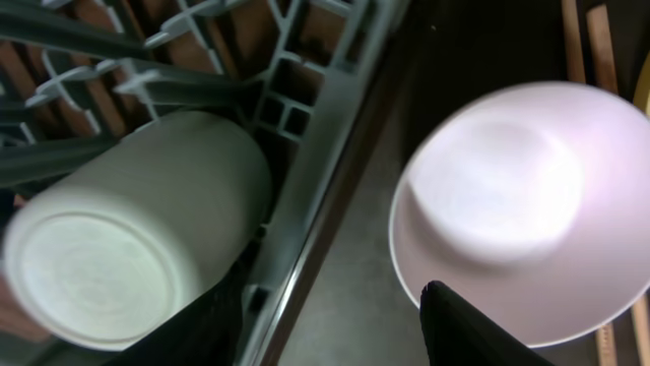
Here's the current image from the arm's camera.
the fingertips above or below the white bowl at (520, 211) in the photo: below
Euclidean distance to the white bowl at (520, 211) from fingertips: 136 mm
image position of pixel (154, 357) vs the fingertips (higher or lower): lower
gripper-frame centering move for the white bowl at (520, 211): right by 106 mm and down by 20 mm
